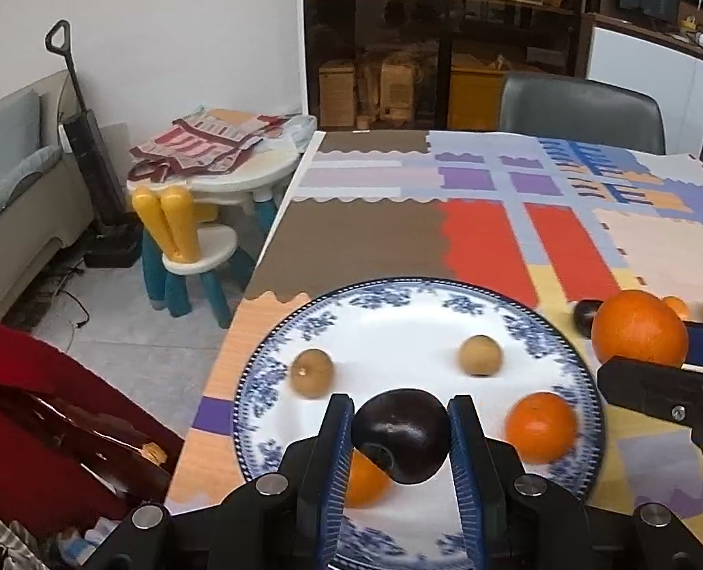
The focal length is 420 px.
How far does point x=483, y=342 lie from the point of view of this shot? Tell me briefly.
Roughly 24.7 centimeters from the viewpoint.
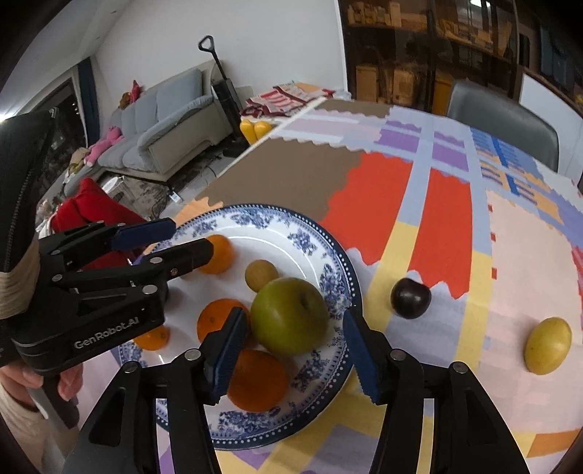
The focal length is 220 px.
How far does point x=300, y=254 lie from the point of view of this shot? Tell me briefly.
Roughly 18.6 centimeters from the viewpoint.
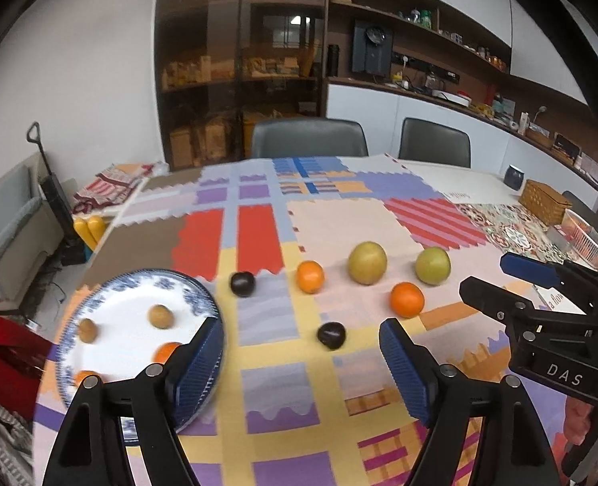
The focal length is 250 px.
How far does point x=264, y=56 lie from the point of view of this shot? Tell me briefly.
Roughly 110.6 centimeters from the viewpoint.
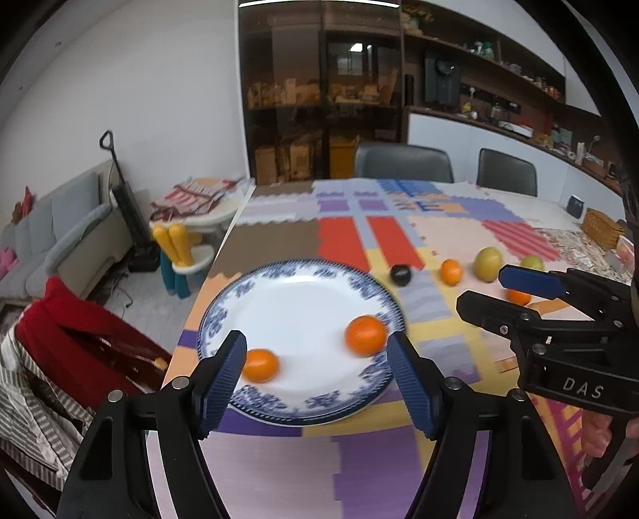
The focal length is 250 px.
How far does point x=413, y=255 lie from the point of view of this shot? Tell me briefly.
Roughly 36.5 centimeters from the viewpoint.
